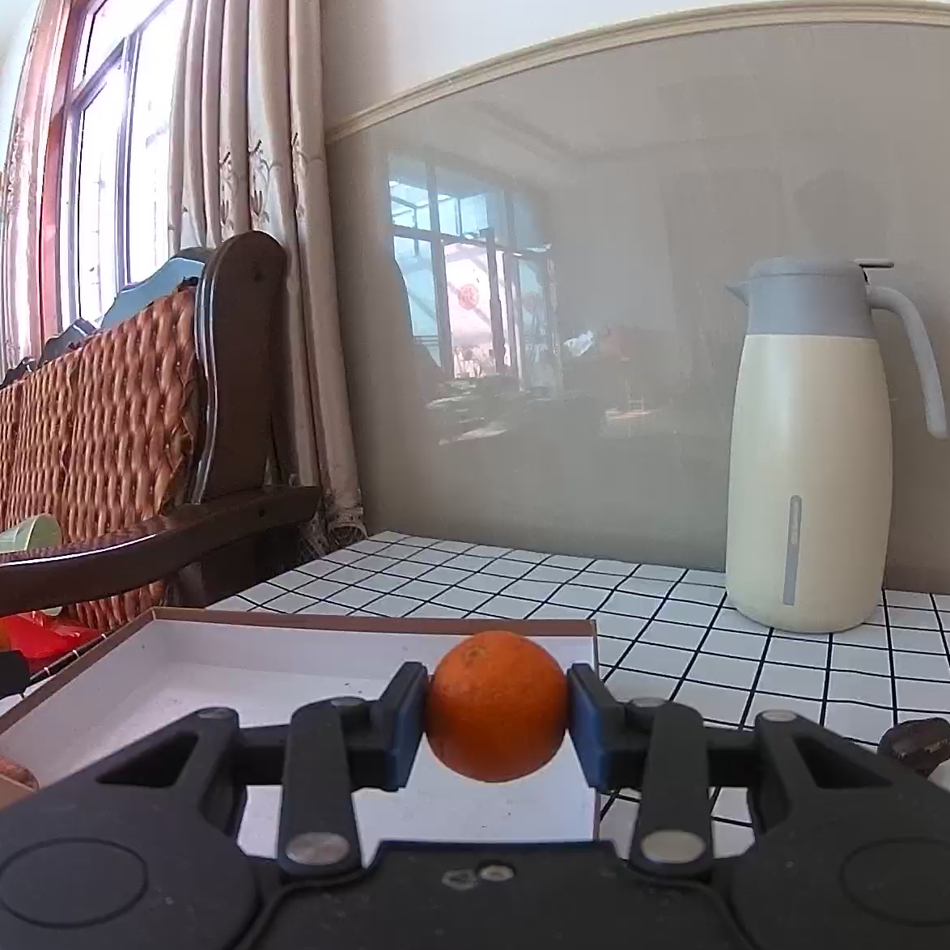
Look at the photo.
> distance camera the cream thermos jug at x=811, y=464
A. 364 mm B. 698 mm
A. 364 mm
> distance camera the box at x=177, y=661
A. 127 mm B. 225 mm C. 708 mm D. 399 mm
D. 399 mm
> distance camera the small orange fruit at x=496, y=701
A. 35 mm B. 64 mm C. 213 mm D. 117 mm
D. 117 mm
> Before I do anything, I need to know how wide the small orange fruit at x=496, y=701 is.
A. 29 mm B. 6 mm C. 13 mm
A. 29 mm
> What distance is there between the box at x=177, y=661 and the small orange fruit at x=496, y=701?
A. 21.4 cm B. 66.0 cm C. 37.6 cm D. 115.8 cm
C. 37.6 cm
